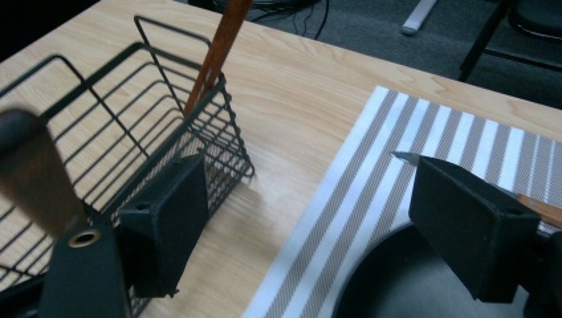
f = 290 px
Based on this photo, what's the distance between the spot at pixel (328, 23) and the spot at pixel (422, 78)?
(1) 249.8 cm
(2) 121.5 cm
(2) 121.5 cm
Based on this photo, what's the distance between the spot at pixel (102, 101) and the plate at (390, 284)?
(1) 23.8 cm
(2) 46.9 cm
(1) 23.8 cm
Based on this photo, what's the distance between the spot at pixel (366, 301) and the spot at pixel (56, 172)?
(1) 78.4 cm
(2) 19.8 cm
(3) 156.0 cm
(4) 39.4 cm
(2) 19.8 cm
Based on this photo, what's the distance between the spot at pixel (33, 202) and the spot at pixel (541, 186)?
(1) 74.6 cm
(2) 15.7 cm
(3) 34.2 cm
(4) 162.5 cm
(3) 34.2 cm
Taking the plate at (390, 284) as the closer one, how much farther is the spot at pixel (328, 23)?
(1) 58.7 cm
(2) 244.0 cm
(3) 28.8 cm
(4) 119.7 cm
(4) 119.7 cm
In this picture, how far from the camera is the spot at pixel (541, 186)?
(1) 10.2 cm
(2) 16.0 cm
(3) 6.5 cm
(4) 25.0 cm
(4) 25.0 cm
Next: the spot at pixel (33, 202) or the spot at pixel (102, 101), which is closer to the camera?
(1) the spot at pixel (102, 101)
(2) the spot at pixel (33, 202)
(2) the spot at pixel (33, 202)
